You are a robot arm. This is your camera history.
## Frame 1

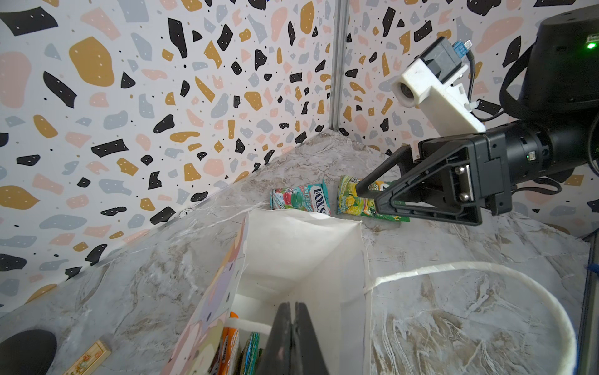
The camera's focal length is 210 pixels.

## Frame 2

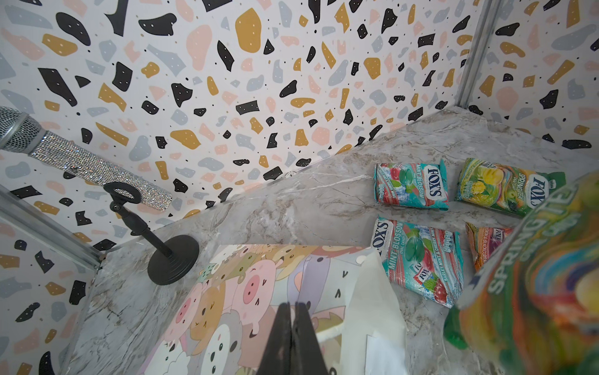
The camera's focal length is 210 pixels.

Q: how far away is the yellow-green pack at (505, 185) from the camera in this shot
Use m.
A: Estimated at 0.406 m.
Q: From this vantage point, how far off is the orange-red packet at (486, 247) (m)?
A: The depth is 0.330 m.
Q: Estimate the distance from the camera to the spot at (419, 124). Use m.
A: About 0.644 m from the camera.
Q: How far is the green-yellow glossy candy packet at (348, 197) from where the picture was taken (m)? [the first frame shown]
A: Around 0.512 m.
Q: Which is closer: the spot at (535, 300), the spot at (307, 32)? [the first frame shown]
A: That's the spot at (535, 300).
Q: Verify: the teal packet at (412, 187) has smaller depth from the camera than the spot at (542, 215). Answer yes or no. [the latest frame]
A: No.
